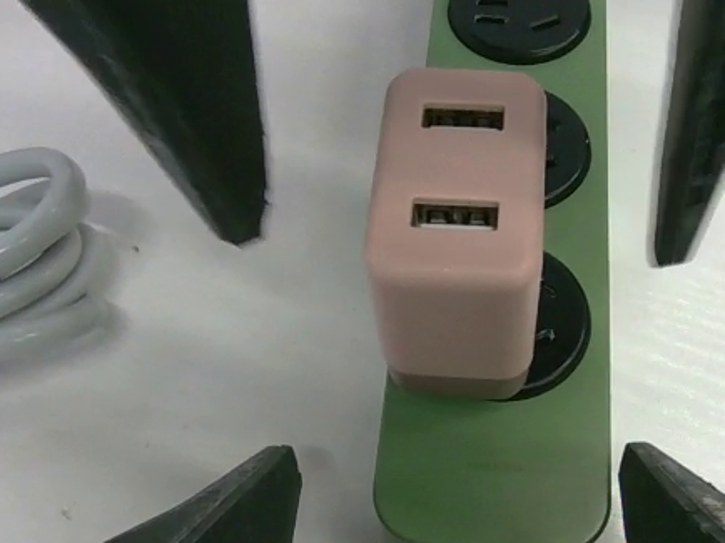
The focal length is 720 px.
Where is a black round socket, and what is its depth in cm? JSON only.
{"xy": [518, 7], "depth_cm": 18.4}
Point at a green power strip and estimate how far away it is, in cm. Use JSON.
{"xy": [495, 466], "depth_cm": 13.8}
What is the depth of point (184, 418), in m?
0.172
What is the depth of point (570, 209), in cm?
16.0
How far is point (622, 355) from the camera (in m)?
0.179
